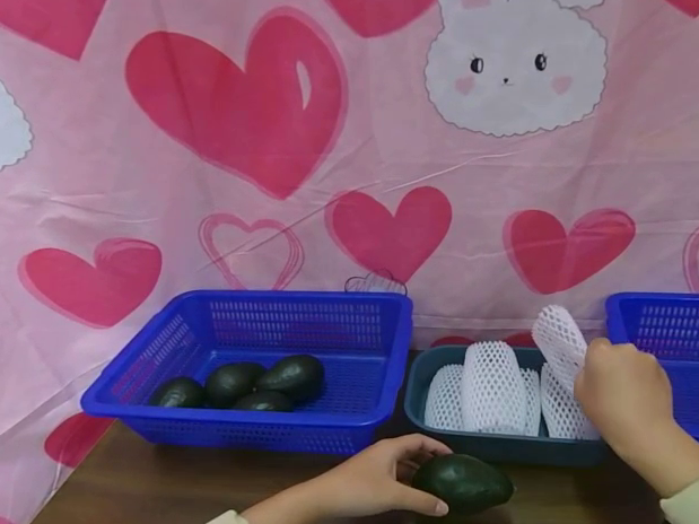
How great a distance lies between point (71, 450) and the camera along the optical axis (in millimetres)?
682

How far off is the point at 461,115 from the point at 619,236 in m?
0.25

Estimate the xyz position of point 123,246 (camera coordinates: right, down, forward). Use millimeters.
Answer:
(-276, -19, 677)

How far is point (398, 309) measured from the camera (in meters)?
0.68

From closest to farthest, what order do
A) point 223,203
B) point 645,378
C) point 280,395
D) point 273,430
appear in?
point 645,378 → point 273,430 → point 280,395 → point 223,203

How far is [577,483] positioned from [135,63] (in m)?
0.66

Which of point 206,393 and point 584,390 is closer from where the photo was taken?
point 584,390

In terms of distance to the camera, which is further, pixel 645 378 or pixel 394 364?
pixel 394 364

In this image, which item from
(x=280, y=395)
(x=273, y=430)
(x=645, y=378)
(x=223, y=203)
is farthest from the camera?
(x=223, y=203)

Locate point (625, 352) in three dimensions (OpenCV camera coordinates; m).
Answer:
(0.239, 0.086, 0.429)

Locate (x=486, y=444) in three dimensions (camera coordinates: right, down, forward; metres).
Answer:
(0.150, 0.222, 0.544)

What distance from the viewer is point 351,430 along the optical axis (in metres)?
0.55

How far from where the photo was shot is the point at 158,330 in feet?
2.31

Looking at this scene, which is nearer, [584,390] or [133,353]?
[584,390]

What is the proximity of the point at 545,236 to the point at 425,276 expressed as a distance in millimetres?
164

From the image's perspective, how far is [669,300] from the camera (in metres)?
0.63

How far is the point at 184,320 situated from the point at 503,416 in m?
0.47

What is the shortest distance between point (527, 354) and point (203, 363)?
464 mm

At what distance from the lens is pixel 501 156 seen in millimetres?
586

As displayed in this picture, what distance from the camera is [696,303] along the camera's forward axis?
62.3cm

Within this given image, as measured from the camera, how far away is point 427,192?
0.63m

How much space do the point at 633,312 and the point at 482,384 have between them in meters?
0.24

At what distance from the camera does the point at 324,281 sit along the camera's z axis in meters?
0.74
